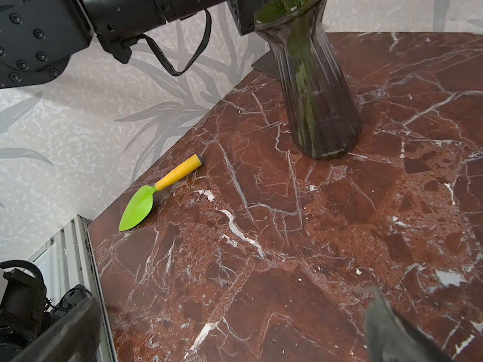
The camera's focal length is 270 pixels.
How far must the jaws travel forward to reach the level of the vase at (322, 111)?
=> The approach depth from the fingertips to the vase is about 27.9 cm.
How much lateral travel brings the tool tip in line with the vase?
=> The lateral shift required before the jaws line up with the vase is 11.8 cm to the right.
